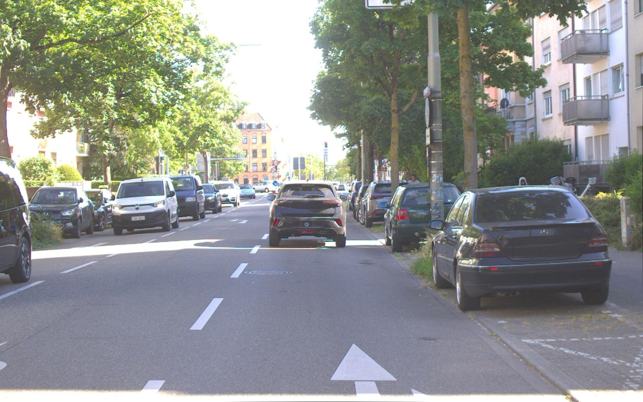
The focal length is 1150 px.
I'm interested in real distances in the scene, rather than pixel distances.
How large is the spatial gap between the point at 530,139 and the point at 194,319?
186ft

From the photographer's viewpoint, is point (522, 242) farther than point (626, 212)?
No

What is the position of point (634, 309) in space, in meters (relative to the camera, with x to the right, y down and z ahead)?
(3.54, 1.25, 12.87)

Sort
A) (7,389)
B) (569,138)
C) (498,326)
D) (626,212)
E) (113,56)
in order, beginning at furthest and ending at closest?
1. (569,138)
2. (113,56)
3. (626,212)
4. (498,326)
5. (7,389)

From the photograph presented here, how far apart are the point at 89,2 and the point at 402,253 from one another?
13.1 m

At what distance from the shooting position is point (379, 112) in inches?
1731

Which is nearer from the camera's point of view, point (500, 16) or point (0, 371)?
point (0, 371)

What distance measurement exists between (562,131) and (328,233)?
3692 cm

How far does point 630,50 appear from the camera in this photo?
46771mm

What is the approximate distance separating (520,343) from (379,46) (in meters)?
22.6

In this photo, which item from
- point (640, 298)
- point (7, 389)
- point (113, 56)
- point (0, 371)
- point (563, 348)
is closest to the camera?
point (7, 389)

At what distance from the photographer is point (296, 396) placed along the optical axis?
8.13m

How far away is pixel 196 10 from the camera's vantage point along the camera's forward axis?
2901cm

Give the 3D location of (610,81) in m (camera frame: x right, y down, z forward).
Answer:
(12.81, -5.06, 50.60)

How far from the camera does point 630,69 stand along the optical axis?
47.0 m

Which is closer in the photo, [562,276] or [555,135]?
[562,276]

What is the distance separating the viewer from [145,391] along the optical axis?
8349 millimetres

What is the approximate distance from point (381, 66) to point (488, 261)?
76.2 ft

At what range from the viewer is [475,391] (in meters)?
8.48

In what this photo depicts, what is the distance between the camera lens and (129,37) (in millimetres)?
31754

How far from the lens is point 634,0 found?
46.1 meters

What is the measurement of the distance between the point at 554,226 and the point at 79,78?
22011 mm

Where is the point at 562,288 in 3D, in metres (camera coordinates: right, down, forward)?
(2.60, 0.97, 12.30)
